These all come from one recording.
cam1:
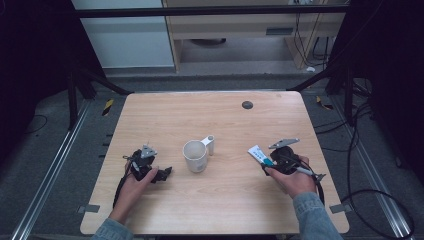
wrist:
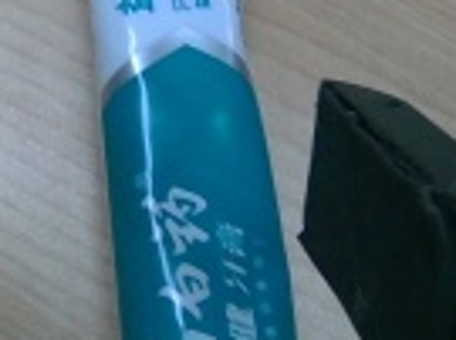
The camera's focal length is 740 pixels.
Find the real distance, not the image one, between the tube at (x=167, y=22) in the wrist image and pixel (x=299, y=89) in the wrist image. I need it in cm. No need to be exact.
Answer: 4
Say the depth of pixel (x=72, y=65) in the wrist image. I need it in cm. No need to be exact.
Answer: 17
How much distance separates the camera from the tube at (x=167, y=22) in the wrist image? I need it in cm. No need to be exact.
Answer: 15
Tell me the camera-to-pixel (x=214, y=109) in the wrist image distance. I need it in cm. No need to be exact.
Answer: 15
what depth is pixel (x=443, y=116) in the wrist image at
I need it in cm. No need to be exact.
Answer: 18
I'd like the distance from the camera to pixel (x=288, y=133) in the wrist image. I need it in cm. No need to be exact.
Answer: 17
